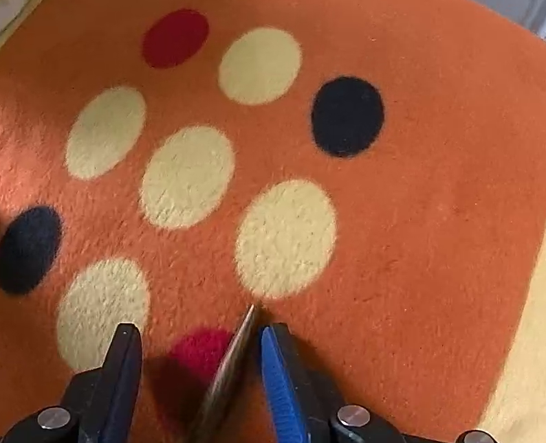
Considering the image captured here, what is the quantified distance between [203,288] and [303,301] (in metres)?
0.03

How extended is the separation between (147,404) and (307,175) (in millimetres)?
92

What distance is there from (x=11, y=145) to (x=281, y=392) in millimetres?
144

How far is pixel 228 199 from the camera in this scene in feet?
0.46

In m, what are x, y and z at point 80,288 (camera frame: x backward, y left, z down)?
(-0.130, 0.064, 0.023)

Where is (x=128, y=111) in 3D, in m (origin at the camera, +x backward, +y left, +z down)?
(-0.154, 0.055, -0.043)

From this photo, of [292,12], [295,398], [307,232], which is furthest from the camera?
[292,12]

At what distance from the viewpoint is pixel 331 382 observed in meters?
0.10

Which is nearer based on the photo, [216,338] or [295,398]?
[295,398]

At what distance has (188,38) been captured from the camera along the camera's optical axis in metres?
0.17

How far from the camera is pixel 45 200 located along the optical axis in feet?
0.46

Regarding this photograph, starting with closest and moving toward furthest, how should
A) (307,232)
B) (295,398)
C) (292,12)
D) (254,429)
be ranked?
(295,398) → (254,429) → (307,232) → (292,12)

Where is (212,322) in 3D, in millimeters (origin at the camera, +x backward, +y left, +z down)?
(-128, 18, 31)

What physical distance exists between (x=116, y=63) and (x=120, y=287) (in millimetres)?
97

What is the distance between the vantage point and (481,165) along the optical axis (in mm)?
147

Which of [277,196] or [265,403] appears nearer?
[265,403]

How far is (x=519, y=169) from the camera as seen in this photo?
147 millimetres

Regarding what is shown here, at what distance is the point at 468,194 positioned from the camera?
143 mm

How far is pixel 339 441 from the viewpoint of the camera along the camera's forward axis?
77 millimetres

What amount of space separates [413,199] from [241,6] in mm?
112

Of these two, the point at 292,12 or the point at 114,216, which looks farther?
the point at 292,12

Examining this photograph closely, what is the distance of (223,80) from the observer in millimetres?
159

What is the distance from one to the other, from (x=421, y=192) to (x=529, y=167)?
0.173 feet
